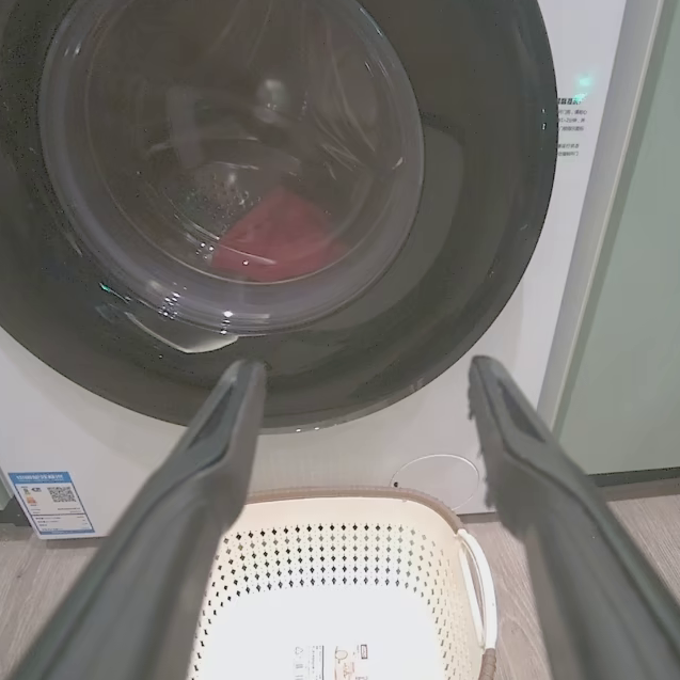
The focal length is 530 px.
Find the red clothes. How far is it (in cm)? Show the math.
Location: (275, 240)
Opposite edges: (244, 276), (320, 210)
Apparent size = √((320 - 244)² + (276 - 210)²) = 101 px
Real size ≈ 9.8 cm
Depth = focal length · real size / apparent size = 530 · 9.8 / 101 = 51.4 cm
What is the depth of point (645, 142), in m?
0.446
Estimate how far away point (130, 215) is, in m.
0.458
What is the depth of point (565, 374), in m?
0.583
